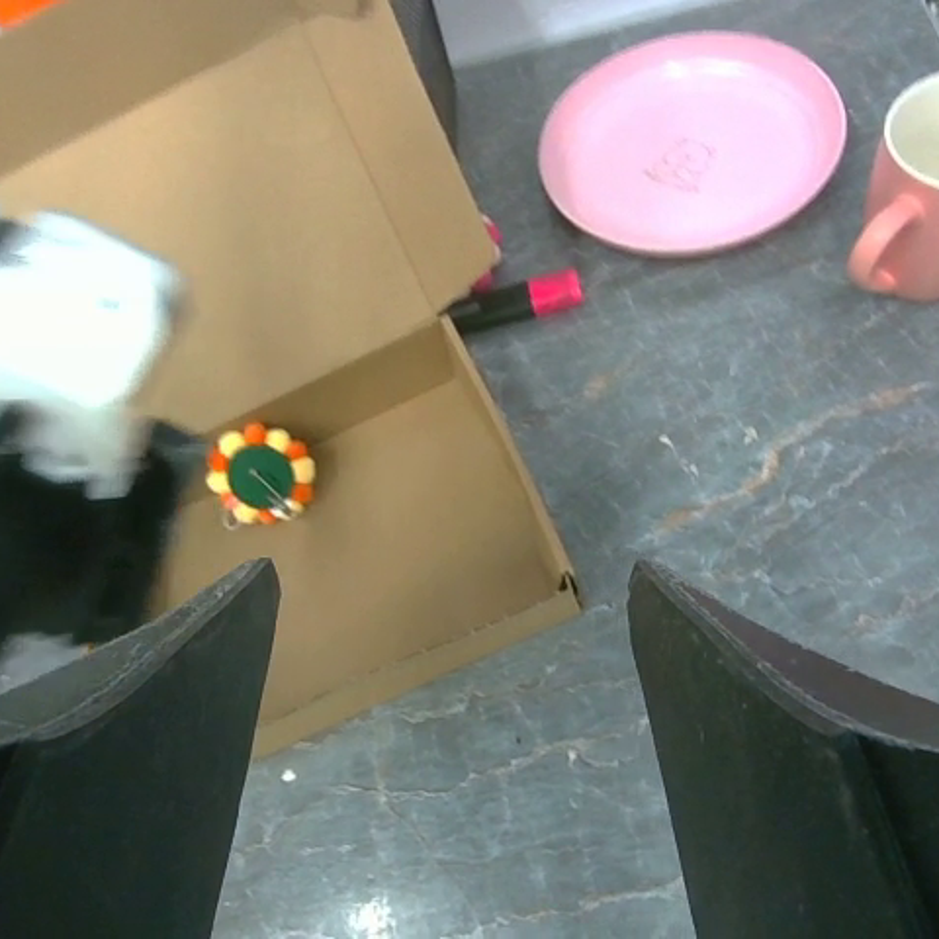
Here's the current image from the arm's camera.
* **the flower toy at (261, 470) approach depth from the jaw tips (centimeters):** 22.6
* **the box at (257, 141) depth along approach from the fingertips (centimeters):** 34.6
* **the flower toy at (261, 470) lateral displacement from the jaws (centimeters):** left: 11.9
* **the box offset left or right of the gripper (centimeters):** left: 11.2
